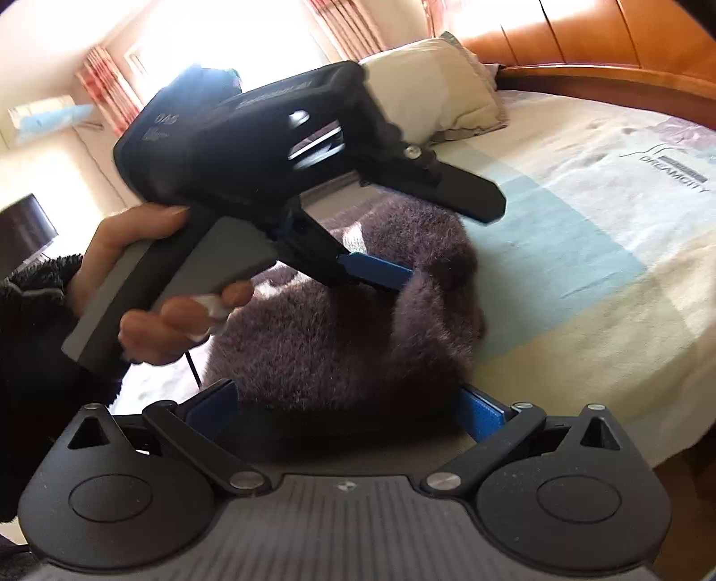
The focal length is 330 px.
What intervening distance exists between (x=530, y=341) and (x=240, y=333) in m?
0.208

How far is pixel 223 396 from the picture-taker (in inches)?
4.64

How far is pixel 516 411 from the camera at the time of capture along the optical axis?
8.7cm

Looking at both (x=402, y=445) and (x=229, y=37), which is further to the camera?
(x=229, y=37)

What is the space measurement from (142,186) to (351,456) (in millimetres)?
195

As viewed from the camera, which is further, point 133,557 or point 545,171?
point 545,171

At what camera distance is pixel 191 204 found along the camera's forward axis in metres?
0.139

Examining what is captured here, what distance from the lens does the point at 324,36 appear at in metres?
1.953

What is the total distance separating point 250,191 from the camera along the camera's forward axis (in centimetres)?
13.6

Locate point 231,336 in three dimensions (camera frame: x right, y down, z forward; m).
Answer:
(-0.091, 0.023, 0.257)

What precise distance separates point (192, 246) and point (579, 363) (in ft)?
0.715

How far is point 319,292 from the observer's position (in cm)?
24.1

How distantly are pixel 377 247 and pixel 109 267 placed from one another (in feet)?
0.641

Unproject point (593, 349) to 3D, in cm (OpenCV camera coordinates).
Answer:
(14.7, 2.5, 15.9)

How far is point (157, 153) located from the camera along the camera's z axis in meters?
0.124

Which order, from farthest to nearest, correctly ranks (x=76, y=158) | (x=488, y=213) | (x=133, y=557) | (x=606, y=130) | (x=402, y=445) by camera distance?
1. (x=76, y=158)
2. (x=606, y=130)
3. (x=402, y=445)
4. (x=488, y=213)
5. (x=133, y=557)

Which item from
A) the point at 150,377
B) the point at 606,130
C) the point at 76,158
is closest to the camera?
the point at 606,130

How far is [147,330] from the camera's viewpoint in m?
0.137

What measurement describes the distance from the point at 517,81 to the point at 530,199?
29.24 inches

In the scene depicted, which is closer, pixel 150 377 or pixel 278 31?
pixel 150 377

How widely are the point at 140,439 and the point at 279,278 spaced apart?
22.0 centimetres

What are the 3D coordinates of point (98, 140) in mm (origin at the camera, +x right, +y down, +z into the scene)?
(-2248, -1529, 2150)

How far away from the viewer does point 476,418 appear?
0.108 meters
